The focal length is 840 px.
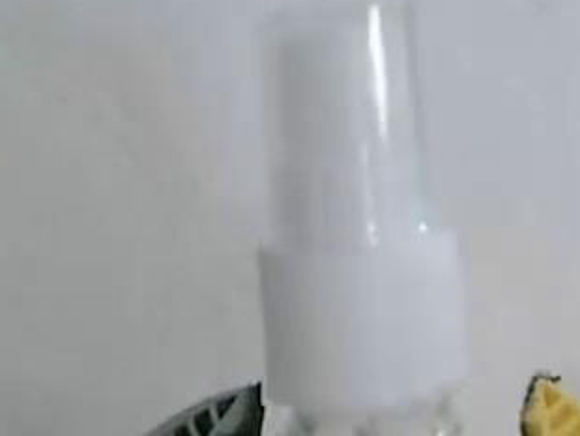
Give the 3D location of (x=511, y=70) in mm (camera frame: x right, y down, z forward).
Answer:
(74, -49, 277)

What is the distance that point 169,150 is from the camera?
25.0cm

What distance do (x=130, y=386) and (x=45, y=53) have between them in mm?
108

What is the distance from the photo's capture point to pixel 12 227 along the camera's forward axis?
0.234 metres

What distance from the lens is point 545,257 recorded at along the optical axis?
241 millimetres

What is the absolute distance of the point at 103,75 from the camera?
0.259 meters

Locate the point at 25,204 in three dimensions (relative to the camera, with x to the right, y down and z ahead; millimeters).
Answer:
(-72, -4, 237)

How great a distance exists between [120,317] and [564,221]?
5.15 inches

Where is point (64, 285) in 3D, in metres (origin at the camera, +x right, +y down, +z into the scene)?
(-0.059, 0.018, 0.228)

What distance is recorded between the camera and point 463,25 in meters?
0.285

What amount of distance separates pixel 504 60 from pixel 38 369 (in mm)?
174

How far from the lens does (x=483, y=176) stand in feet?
0.832

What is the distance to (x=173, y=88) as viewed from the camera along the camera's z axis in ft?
0.852

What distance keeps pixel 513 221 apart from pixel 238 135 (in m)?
0.086

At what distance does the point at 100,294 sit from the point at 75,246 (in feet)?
0.052

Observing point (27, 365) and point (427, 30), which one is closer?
point (27, 365)

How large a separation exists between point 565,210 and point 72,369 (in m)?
0.147

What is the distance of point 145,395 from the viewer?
0.705 ft

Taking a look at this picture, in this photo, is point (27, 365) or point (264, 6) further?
point (264, 6)

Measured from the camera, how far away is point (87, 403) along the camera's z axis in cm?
21.2
